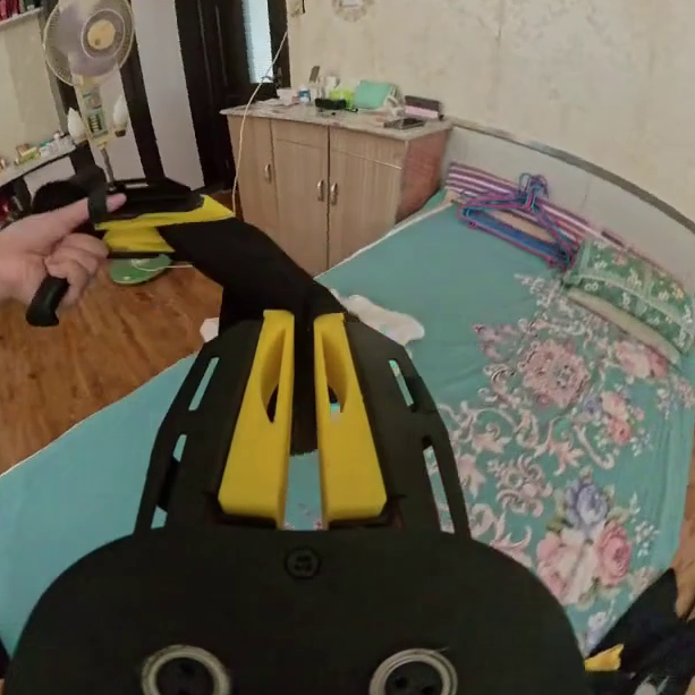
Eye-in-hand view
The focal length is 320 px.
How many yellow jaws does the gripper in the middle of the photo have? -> Two
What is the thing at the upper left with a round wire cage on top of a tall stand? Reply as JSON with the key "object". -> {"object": "electric fan"}
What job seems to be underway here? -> Handling black cloth
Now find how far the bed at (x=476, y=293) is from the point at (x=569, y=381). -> approximately 0.426 meters
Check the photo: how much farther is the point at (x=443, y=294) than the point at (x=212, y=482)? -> approximately 0.983 meters
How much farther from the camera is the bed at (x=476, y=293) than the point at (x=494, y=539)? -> approximately 0.494 meters
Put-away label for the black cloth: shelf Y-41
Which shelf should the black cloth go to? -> The black cloth should go to shelf Y-41.
